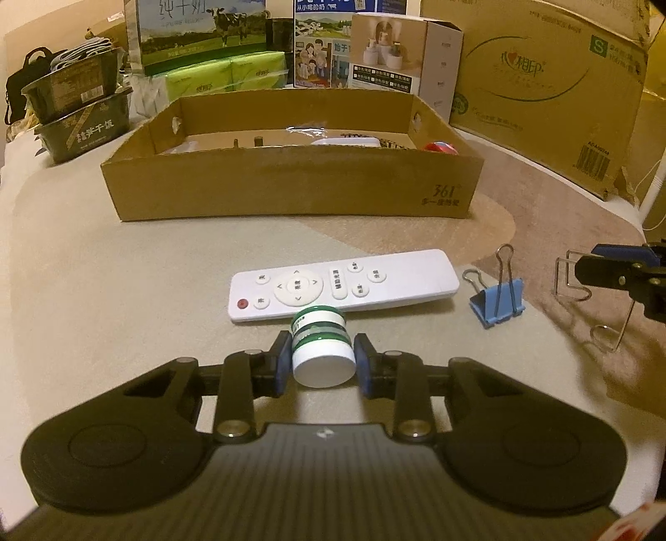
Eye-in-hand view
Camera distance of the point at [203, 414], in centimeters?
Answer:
Around 13.9 cm.
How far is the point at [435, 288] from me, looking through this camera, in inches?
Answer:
Around 7.3 in.
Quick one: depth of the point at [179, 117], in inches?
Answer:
Around 14.5 in.
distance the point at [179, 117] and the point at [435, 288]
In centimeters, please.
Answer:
Around 39.6 cm.
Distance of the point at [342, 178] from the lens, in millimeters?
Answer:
Around 240 mm.
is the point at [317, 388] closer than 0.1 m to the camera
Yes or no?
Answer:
No.
